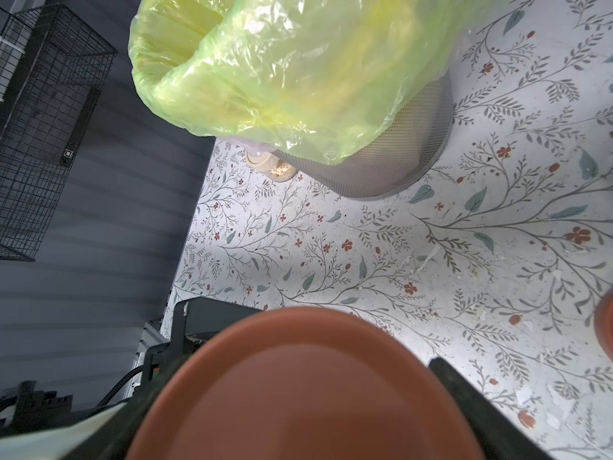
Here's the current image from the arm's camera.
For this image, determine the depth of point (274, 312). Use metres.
~0.072 m
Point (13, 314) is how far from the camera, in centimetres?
~50.3 cm
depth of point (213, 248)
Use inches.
~23.2 in
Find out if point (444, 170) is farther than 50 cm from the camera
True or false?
false
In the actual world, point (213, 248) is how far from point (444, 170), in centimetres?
~48.1 cm
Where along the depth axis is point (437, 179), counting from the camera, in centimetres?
~32.9 cm
